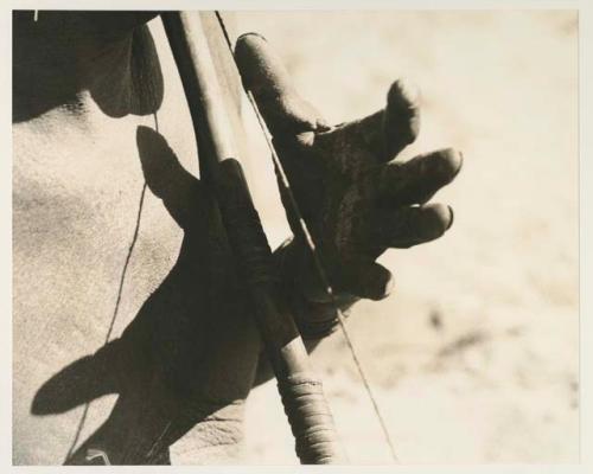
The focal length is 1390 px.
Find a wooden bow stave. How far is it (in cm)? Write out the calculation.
Location: (250, 243)
Endpoints: (172, 12), (321, 460)
Size in the image = √((321 − 172)² + (460 − 12)²) = 472 px
Real size ≈ 31.1 cm
Depth = focal length × real size ÷ size in the image = 1390 × 31.1 ÷ 472 = 91.6 cm
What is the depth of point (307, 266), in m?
0.912
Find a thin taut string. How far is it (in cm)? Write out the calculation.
Location: (314, 252)
Endpoints: (218, 14), (396, 459)
Size in the image = √((396 − 218)² + (459 − 14)²) = 479 px
Real size ≈ 30.9 cm
Depth = focal length × real size ÷ size in the image = 1390 × 30.9 ÷ 479 = 89.7 cm
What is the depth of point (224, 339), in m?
0.979
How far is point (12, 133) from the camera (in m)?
0.896
